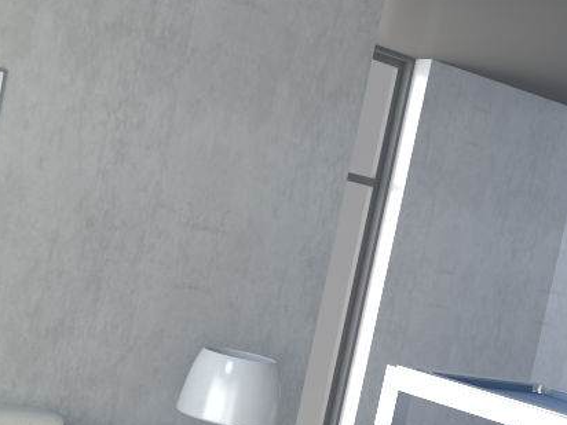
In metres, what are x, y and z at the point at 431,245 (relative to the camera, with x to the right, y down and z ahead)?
(0.88, 0.20, 7.48)

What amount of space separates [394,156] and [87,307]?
12.0 ft

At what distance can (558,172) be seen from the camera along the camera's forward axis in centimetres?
818

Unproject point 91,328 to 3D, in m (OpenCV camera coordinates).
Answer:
(-0.64, 0.38, 4.01)

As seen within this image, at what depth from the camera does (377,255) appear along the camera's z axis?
7.33 metres

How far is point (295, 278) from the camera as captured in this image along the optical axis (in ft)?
15.0

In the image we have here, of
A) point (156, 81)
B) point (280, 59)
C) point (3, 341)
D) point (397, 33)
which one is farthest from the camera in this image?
point (397, 33)

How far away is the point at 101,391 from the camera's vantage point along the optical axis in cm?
407

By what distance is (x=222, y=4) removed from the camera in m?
4.21

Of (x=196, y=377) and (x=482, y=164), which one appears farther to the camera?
(x=482, y=164)

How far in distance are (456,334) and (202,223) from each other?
379cm

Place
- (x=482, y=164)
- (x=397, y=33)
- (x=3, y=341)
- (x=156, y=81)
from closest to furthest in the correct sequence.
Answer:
(x=3, y=341) < (x=156, y=81) < (x=397, y=33) < (x=482, y=164)

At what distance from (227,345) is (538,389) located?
2.75 meters

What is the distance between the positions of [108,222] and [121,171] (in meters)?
0.17

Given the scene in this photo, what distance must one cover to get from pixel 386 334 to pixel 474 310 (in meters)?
0.77

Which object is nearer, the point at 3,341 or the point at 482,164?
the point at 3,341

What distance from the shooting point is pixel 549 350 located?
822 cm

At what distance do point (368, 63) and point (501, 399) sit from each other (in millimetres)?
1709

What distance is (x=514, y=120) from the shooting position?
7.83 meters

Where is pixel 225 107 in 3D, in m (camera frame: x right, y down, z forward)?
(-0.21, -0.36, 4.27)

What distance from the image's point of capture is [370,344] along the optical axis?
7.26 metres

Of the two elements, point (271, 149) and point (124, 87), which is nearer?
point (124, 87)

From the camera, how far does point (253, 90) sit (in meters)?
4.35
